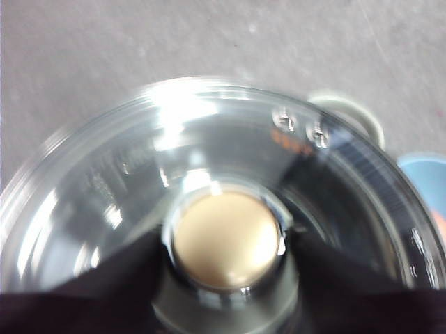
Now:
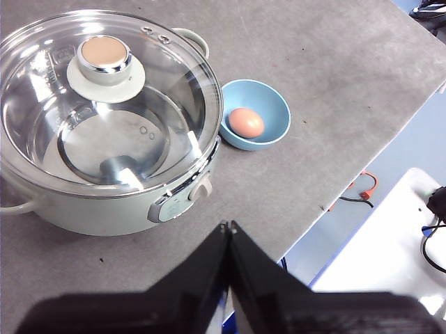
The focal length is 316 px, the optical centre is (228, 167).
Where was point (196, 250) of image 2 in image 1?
on the gripper
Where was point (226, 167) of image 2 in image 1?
hidden
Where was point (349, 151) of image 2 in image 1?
out of view
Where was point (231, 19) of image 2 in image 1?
[363, 46]
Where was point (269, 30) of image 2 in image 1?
[421, 57]
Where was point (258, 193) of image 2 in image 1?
out of view
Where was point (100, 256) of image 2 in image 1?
out of view
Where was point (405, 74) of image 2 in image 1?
out of view
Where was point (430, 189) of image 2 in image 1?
out of view
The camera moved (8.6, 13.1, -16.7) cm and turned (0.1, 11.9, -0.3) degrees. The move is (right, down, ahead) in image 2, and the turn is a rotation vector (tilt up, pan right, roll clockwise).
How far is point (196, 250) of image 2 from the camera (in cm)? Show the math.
In image 1: it moves with the camera, so can't triangulate
Depth ≈ 10.1 cm
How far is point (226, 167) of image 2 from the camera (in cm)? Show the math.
In image 1: hidden, so can't triangulate
Depth ≈ 48.1 cm
